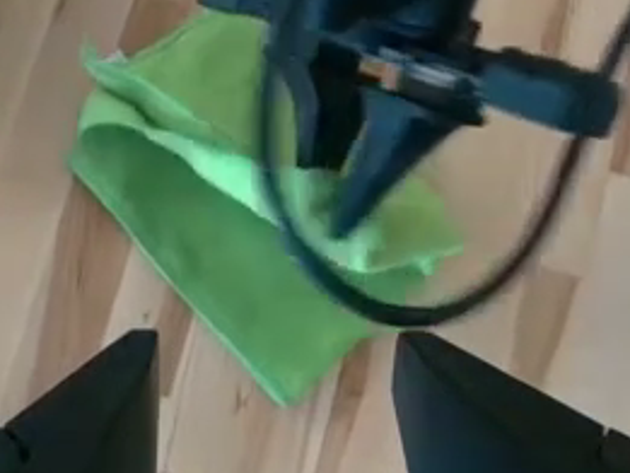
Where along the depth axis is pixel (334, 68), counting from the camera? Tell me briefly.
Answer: Maybe 33.1 cm.
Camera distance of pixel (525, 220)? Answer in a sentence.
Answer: It's roughly 48.5 cm from the lens.
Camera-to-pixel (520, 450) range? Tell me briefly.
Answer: Roughly 7.4 cm from the viewpoint.
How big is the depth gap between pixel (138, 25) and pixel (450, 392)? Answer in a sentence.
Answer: Pixel (138, 25) is farther by 37.4 cm.
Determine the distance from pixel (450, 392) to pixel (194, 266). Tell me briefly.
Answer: 36.3 cm
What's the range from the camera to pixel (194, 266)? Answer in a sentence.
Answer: It's roughly 44.2 cm from the lens.
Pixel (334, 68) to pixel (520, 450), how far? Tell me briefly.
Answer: Around 27.2 cm, point to point.
